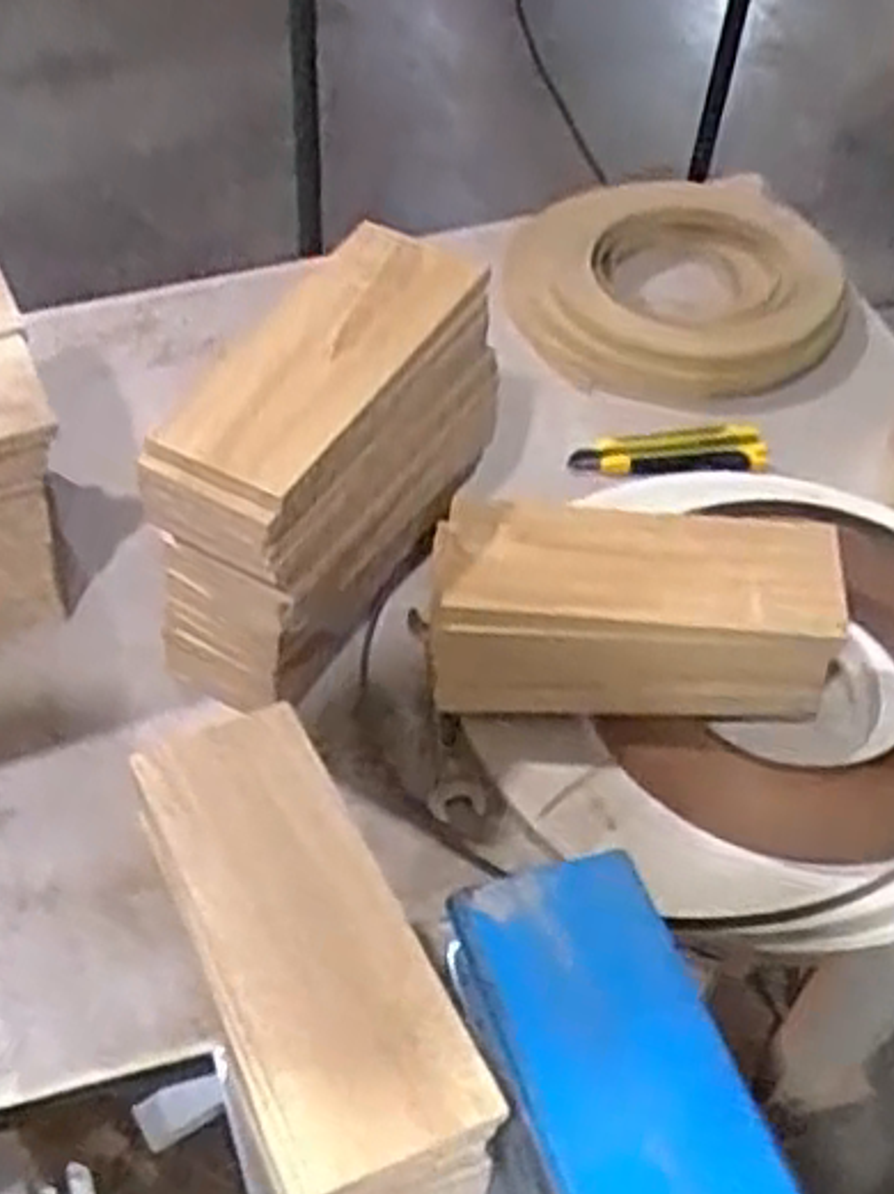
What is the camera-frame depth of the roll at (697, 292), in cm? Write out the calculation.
Edges: (502, 301), (849, 283)
Physical span across the view ≈ 28.1 cm
Apparent span = sqrt((849 - 502)^2 + (301 - 283)^2) = 347 px
Focal length ≈ 1350 px
Depth = focal length * physical span / apparent span = 1350 * 28.1 / 347 = 109.3 cm
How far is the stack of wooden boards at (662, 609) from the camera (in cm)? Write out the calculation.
Edges: (427, 609), (847, 615)
Physical span across the view ≈ 26.8 cm
Apparent span = sqrt((847 - 427)^2 + (615 - 609)^2) = 420 px
Depth = focal length * physical span / apparent span = 1350 * 26.8 / 420 = 86.1 cm
